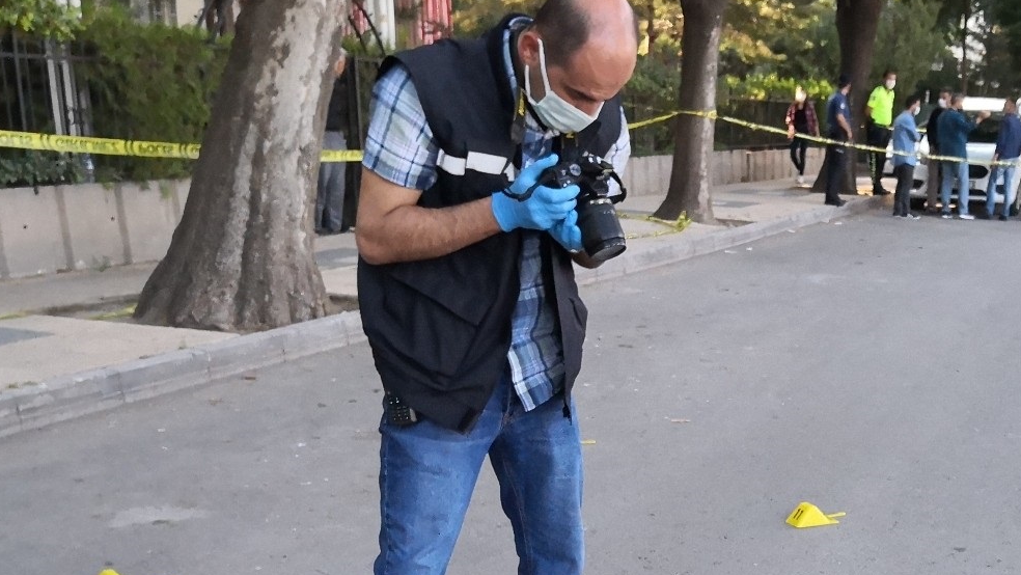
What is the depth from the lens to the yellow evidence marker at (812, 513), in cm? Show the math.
Opposite edges: (789, 513), (840, 521)
Real size parallel to the image plane ≈ 20.5 cm
Size in the image = √((840 - 789)² + (521 - 513)²) = 52 px
Focal length ≈ 1220 px
Distance from the camera = focal length × real size / size in the image = 1220 × 20.5 / 52 = 481.0 cm
